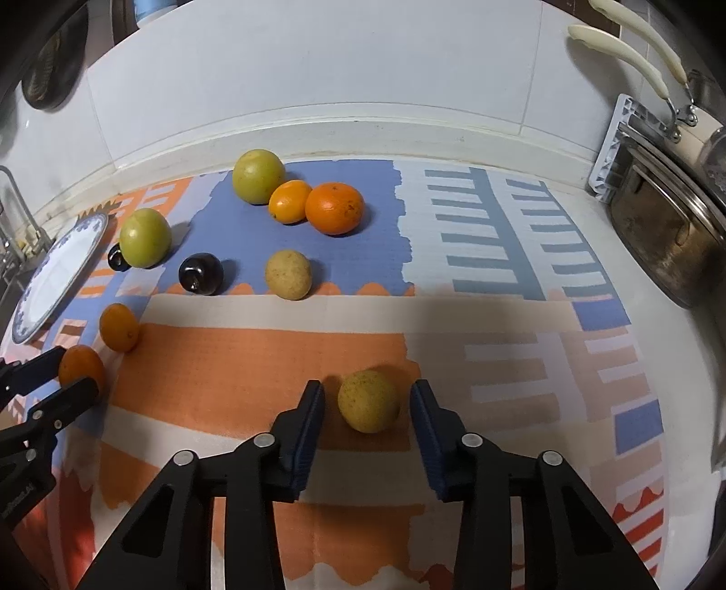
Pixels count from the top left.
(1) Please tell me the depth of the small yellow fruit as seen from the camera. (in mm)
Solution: about 104 mm
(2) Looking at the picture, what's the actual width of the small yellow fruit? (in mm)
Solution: about 26 mm
